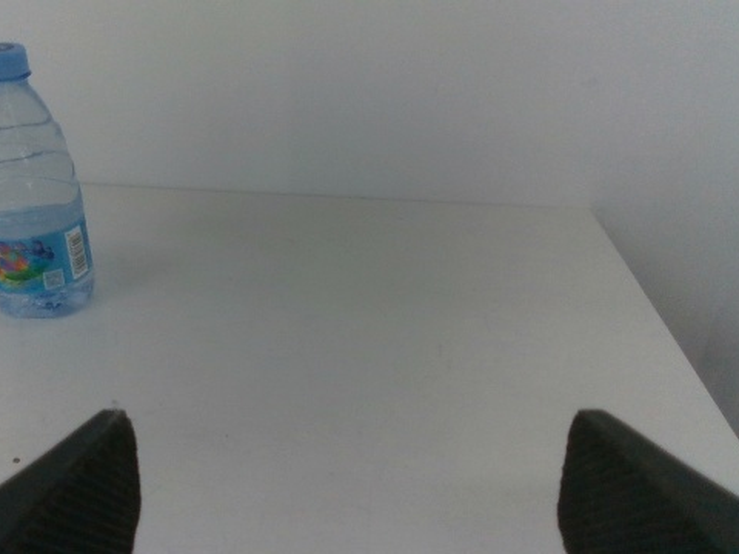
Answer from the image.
how far forward along the gripper's axis is the bottle relative to the finger tips
About 292 millimetres.
Figure out whether the bottle lies left or right of the hand.
Left.
